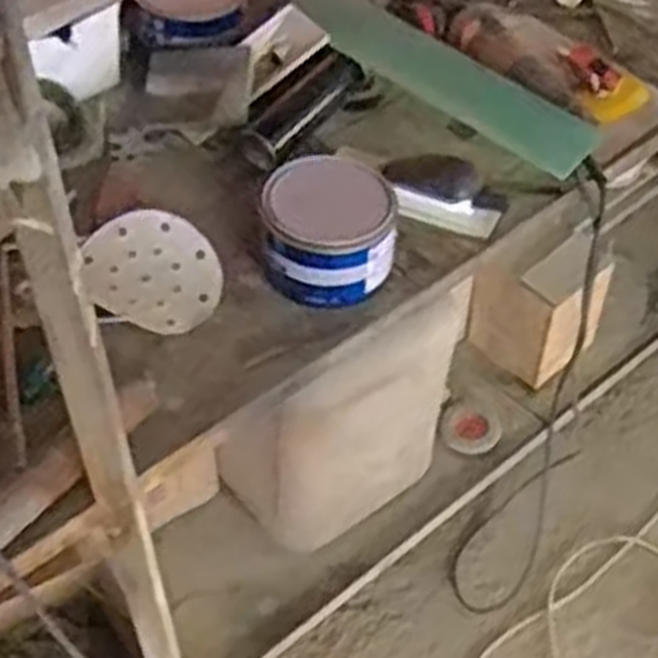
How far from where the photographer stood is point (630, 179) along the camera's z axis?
1922 mm

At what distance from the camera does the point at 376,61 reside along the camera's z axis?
1.246 m

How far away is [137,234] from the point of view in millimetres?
1074

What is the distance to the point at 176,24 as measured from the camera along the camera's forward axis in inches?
48.82

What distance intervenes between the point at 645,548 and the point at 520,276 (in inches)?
18.86

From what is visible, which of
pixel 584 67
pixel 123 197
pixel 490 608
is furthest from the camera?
pixel 490 608

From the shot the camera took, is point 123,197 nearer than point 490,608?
Yes

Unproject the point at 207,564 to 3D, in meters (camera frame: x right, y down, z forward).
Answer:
(-0.165, 0.321, 1.434)

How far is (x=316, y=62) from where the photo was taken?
1211 mm

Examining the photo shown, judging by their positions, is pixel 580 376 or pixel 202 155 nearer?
pixel 202 155

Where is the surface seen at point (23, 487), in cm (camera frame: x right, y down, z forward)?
(-24.6, 12.9, 86.7)

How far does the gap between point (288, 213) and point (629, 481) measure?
3.137 feet

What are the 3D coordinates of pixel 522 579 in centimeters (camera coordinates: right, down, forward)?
(29.4, 38.0, 156.3)

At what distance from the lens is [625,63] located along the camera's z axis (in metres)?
1.325

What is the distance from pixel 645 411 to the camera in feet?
5.870

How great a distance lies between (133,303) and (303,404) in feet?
0.849

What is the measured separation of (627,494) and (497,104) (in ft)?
2.601

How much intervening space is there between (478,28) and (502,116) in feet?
0.426

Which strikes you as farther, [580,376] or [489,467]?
[580,376]

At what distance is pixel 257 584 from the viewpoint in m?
1.424

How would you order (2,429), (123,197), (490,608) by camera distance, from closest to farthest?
(2,429), (123,197), (490,608)

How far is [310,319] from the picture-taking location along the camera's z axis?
1.037 meters

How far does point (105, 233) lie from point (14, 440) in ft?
0.863
